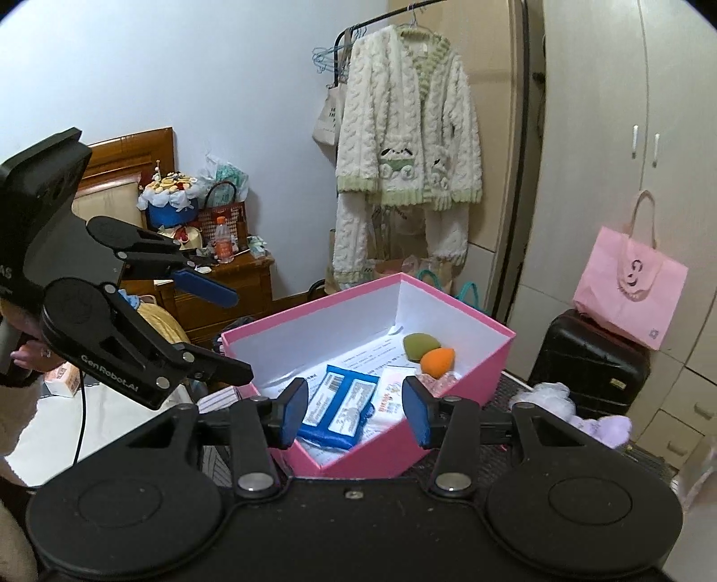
Give me the range from the camera to the fluffy white robe seen at <403, 147>. I need it in centimetres. Reply in plain English.
It's 97 cm away.
what's the gap in depth from the open pink box seen at <376, 451> to the orange sponge seen at <436, 361>
I need it in centimetres. Reply in plain English.
19 cm, approximately.
What's the distance to the blue wipes packet seen at <340, 405> from the camera position (centimetres)? Reply in plain English.
39 cm, roughly.
Is the camera closer to the surface at <480, 383> than to the surface at <616, 411>? (Y/N)
Y
Please identify which of the surface at <161, 182> and the surface at <611, 353> is nearest the camera. Reply in plain English.
I'd say the surface at <611, 353>.
Give the depth of the surface at <587, 186> relative to the camera. I need it in centimetres. Reply in plain English.
Approximately 79 cm.
